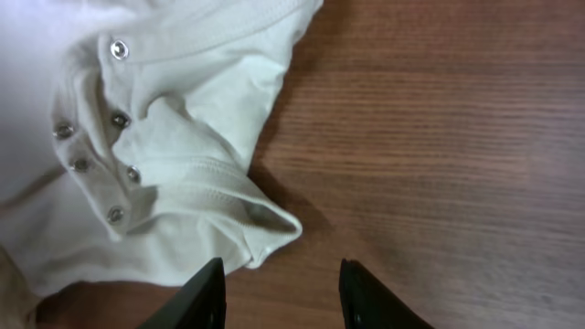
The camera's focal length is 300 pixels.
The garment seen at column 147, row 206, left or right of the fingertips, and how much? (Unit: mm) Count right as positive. -83
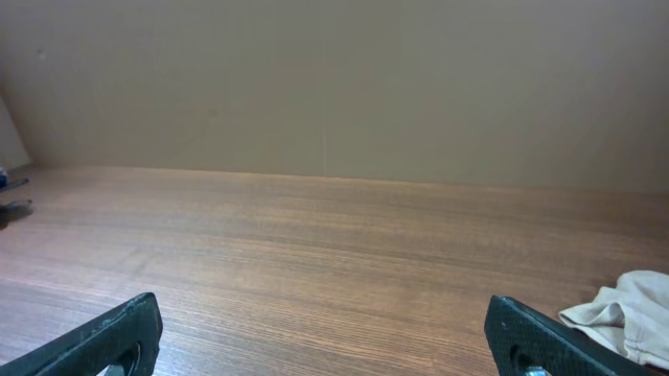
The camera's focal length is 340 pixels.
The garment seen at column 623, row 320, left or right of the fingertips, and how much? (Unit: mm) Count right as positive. 248
